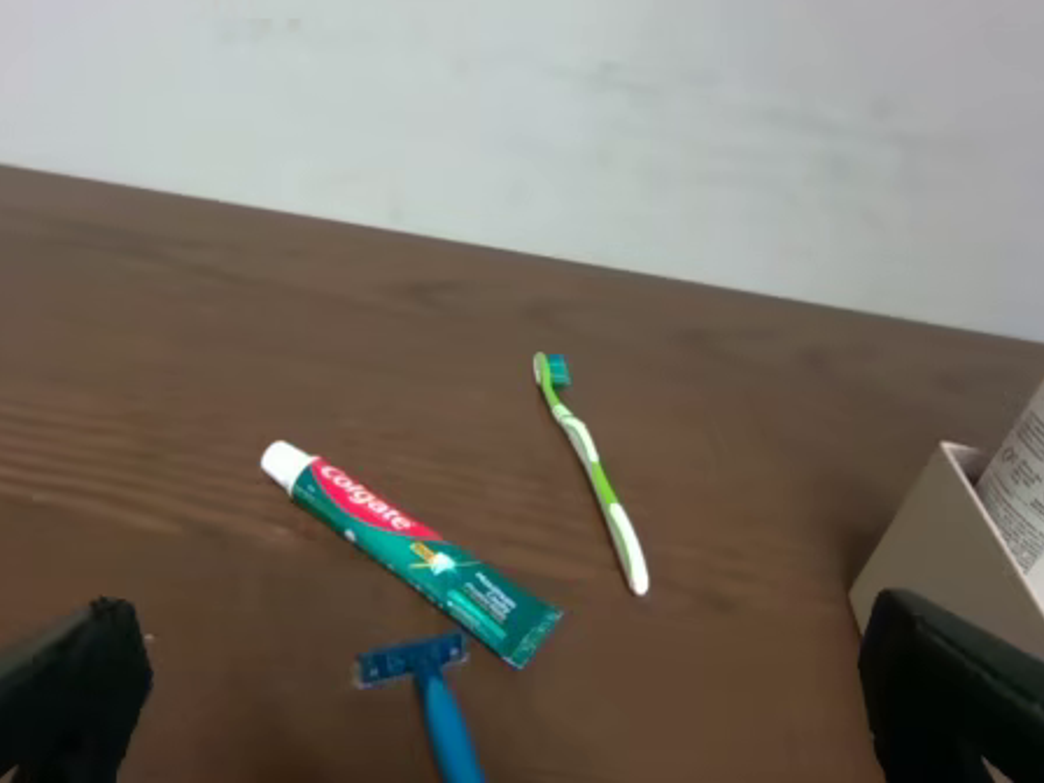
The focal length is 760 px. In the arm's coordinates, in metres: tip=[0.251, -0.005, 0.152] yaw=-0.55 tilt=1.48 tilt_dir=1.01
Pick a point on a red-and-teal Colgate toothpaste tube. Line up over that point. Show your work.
Red-and-teal Colgate toothpaste tube: pixel (509, 618)
Going straight down, the gripper lands: below the image
Offset right in the image: about 0.039 m
Offset up in the image: about 0.134 m
Image right, in the arm's axes = (cos(yaw), sin(yaw)) = (cos(-0.55), sin(-0.55)) = (0.853, -0.523)
Image up, in the arm's axes = (-sin(yaw), cos(yaw)) = (0.523, 0.853)
Move = offset right * image right + offset up * image up = 0.039 * (0.853, -0.523) + 0.134 * (0.523, 0.853) = (0.103, 0.094) m
Target = tip + move = (0.251, -0.005) + (0.103, 0.094) = (0.354, 0.089) m
Distance to move = sqrt(0.103^2 + 0.094^2) = 0.139 m
Already lined up (within 0.02 m)? 0.139 >= 0.02, so no
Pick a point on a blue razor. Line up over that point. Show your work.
Blue razor: pixel (415, 658)
Going straight down, the gripper lands: below the image
Offset right in the image: about 0.005 m
Offset up in the image: about 0.118 m
Image right, in the arm's axes = (cos(yaw), sin(yaw)) = (cos(-0.55), sin(-0.55)) = (0.853, -0.523)
Image up, in the arm's axes = (-sin(yaw), cos(yaw)) = (0.523, 0.853)
Move = offset right * image right + offset up * image up = 0.005 * (0.853, -0.523) + 0.118 * (0.523, 0.853) = (0.066, 0.098) m
Target = tip + move = (0.251, -0.005) + (0.066, 0.098) = (0.317, 0.093) m
Distance to move = sqrt(0.066^2 + 0.098^2) = 0.118 m
Already lined up (within 0.02 m)? 0.118 >= 0.02, so no
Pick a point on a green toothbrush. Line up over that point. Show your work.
Green toothbrush: pixel (551, 367)
Going straight down, the gripper lands: below the image
Offset right in the image: about 0.066 m
Offset up in the image: about 0.322 m
Image right, in the arm's axes = (cos(yaw), sin(yaw)) = (cos(-0.55), sin(-0.55)) = (0.853, -0.523)
Image up, in the arm's axes = (-sin(yaw), cos(yaw)) = (0.523, 0.853)
Move = offset right * image right + offset up * image up = 0.066 * (0.853, -0.523) + 0.322 * (0.523, 0.853) = (0.225, 0.240) m
Target = tip + move = (0.251, -0.005) + (0.225, 0.240) = (0.476, 0.235) m
Distance to move = sqrt(0.225^2 + 0.240^2) = 0.329 m
Already lined up (within 0.02 m)? 0.329 >= 0.02, so no
